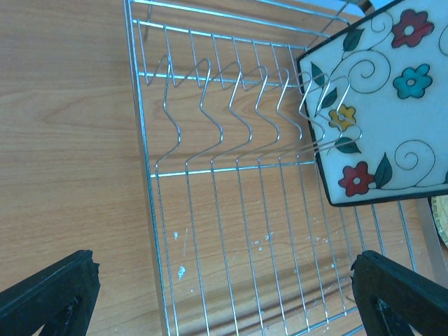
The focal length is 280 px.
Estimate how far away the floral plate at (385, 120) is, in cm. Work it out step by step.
Actual size ~ 22.0 cm
Opposite edges: (372, 14), (372, 202)
Size in the image = 202 - 14 = 188 px
Depth = focal length * actual size / size in the image = 280 * 22.0 / 188 = 32.8 cm
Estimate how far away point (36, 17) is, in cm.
27.6
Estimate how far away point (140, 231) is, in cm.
27.8
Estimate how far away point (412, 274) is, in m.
0.072
